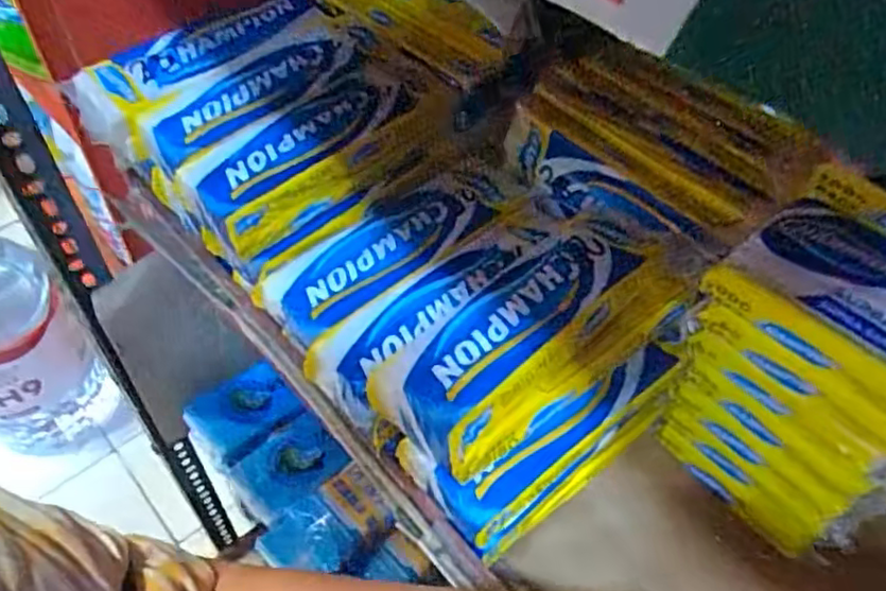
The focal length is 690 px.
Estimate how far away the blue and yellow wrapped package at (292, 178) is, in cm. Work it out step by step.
Endpoints: (218, 237), (425, 95)
Real span ≈ 13.4 cm
Span in pixels = √((425 - 218)² + (237 - 95)²) = 251 px
Depth = focal length · real span / span in pixels = 690 · 13.4 / 251 = 36.8 cm
